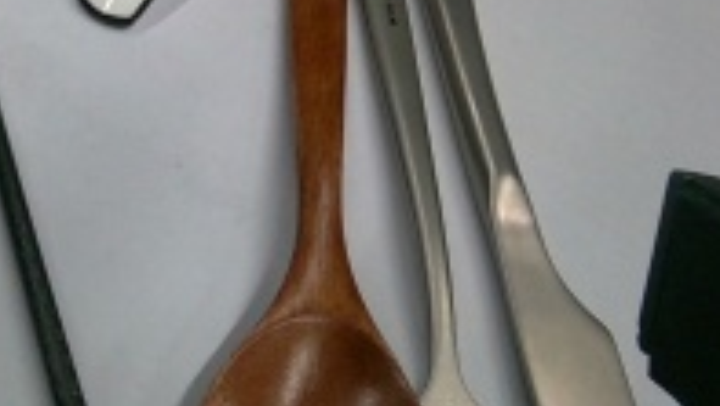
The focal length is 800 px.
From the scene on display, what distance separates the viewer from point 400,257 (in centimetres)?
16.8

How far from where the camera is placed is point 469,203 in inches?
7.21

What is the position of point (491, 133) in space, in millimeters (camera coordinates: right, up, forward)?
(29, 16, 193)

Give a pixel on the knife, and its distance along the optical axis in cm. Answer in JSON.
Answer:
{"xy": [564, 382], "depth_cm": 16.1}

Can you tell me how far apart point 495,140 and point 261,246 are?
0.064 m

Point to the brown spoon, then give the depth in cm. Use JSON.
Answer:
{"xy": [312, 404], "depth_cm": 12.8}

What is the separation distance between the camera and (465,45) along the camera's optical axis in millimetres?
210

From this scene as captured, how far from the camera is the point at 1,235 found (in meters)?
0.142

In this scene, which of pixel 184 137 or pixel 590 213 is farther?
pixel 590 213

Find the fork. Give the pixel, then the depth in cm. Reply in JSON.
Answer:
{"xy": [447, 382], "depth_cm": 15.4}

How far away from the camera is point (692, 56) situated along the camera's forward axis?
0.244m

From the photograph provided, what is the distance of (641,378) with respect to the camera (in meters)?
0.172

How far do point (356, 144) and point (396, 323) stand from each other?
0.044 metres

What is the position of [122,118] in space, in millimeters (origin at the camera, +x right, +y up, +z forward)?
(-52, 18, 167)

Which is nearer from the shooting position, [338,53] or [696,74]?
[338,53]

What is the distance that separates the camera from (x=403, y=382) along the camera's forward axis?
140 millimetres

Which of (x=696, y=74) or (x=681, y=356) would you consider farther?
(x=696, y=74)

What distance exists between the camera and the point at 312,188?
6.29 inches

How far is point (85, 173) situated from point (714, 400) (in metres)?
0.115

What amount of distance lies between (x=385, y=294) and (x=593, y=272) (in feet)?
0.166
